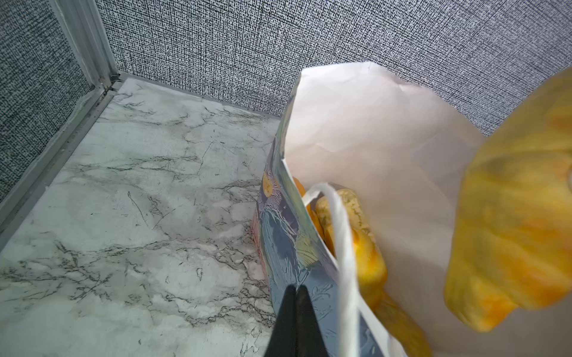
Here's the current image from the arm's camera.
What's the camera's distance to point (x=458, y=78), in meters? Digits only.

0.455

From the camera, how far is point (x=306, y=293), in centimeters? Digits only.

8.6

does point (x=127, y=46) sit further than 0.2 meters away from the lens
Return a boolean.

True

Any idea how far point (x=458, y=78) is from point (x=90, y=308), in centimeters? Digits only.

73.4

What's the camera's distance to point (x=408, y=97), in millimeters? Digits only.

151

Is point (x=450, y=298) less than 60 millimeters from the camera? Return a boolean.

False

